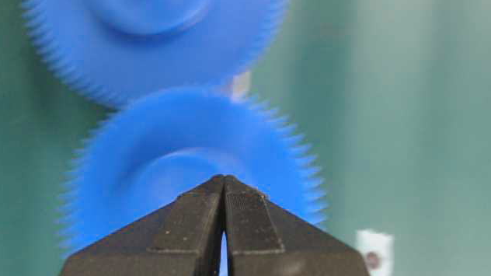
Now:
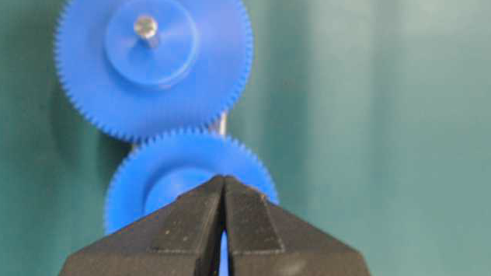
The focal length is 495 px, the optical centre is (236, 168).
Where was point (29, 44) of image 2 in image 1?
out of view
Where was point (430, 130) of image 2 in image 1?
[484, 69]
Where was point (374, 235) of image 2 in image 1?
[409, 208]
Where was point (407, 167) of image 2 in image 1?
[453, 119]
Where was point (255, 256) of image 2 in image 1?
on the gripper
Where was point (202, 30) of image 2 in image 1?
out of view
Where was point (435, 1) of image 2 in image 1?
out of view
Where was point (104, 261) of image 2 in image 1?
on the gripper
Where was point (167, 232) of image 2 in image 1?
on the gripper
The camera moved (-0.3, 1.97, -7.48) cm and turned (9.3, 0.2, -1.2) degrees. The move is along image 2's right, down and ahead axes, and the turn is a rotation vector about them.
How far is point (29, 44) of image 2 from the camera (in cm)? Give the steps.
Match in image 1: out of view, so can't triangulate
Depth ≈ 35.6 cm
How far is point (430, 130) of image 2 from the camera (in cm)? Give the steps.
Match in image 1: (484, 69)
Lens distortion: small
Corrected for the turn = (484, 69) rotated by (-9.3, -0.2, 1.2) degrees = (479, 156)
Parallax in x = 479 - 430 = 49 px
Pixels from centre = 479 - 236 = 243 px
Depth = (focal length * move right - pixels from centre * move ahead) / parallax = (495 * (-0.3) - 243 * (-7.48)) / 49 = (-148.5 - (-1817.64)) / 49 = 1669.14 / 49 = 34.1 cm
